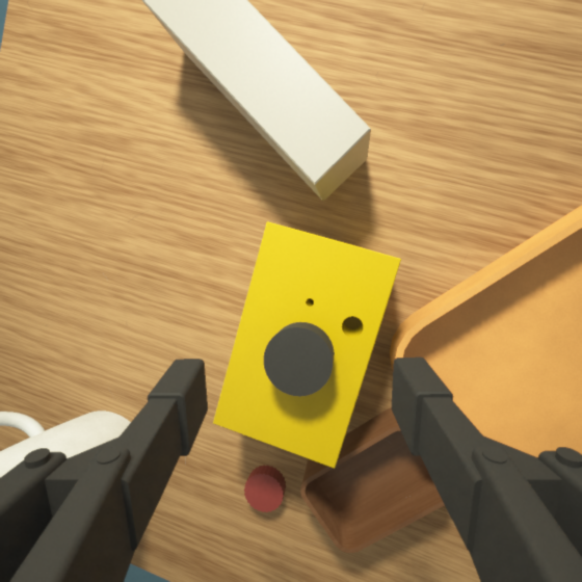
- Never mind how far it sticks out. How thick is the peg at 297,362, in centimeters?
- about 3.7 cm
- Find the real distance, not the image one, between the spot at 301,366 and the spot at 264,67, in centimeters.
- about 16.3 cm
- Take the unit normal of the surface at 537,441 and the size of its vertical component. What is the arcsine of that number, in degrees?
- about 90 degrees
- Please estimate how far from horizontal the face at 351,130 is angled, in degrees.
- about 0 degrees
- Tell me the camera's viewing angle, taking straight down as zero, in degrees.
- about 11 degrees
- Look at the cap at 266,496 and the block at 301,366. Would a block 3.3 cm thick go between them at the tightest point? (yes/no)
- yes
